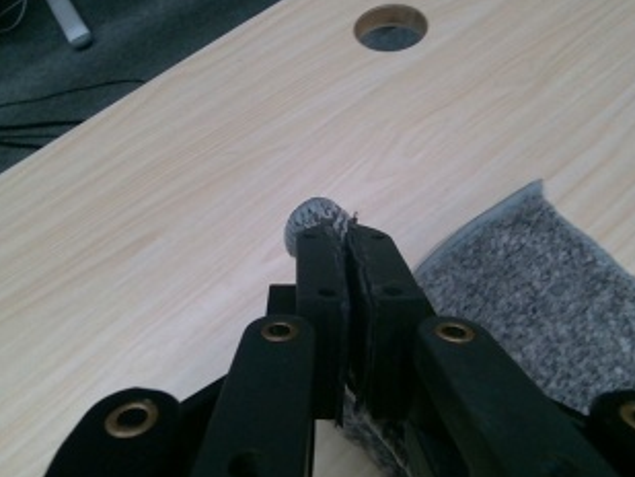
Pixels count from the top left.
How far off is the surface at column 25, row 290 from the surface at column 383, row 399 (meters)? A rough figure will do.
roughly 0.23 meters
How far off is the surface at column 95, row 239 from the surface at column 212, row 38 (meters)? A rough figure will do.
roughly 1.25 meters
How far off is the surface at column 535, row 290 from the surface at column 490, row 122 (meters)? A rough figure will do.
roughly 0.10 meters
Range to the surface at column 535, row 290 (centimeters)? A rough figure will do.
The depth is 21 centimeters.
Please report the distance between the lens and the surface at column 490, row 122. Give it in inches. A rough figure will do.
10 inches.
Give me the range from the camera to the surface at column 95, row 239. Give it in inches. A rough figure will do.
That's 10 inches.
